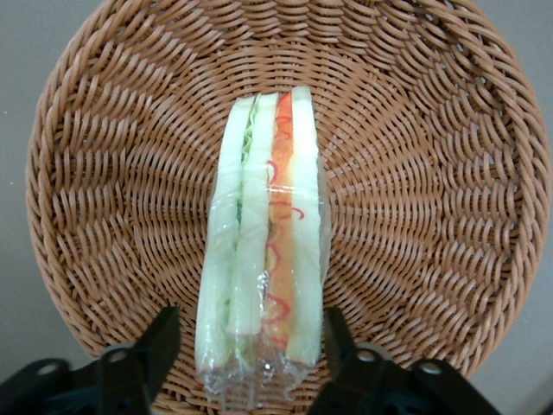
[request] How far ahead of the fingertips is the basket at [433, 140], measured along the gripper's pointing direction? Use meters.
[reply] 0.072m
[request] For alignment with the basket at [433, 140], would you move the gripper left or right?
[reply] right
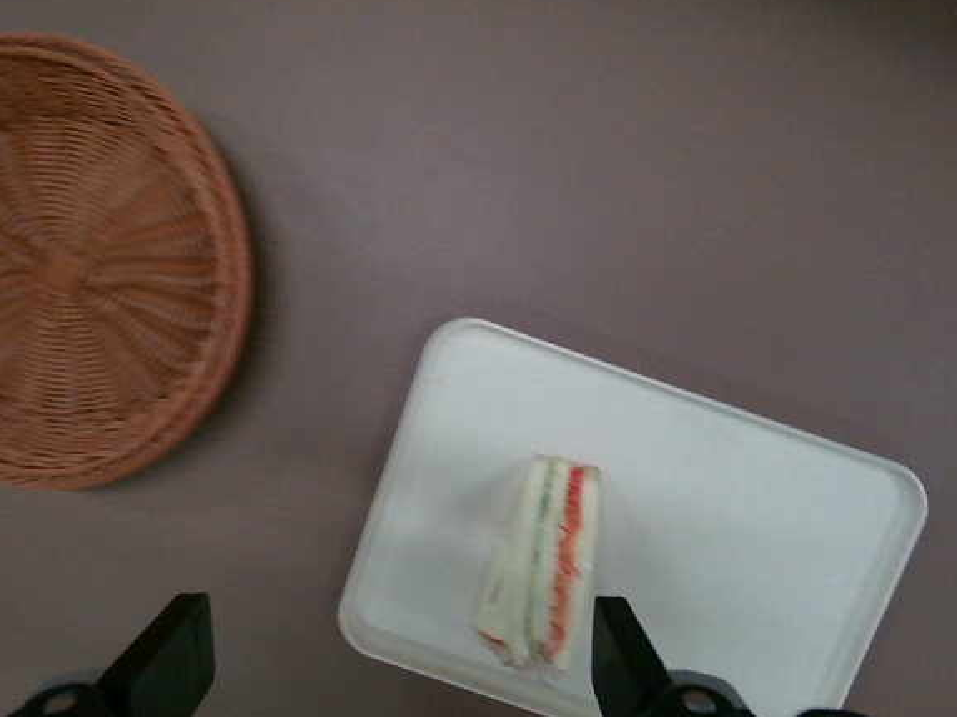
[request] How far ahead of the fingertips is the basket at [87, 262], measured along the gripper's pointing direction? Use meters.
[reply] 0.315m
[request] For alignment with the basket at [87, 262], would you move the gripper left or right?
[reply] left
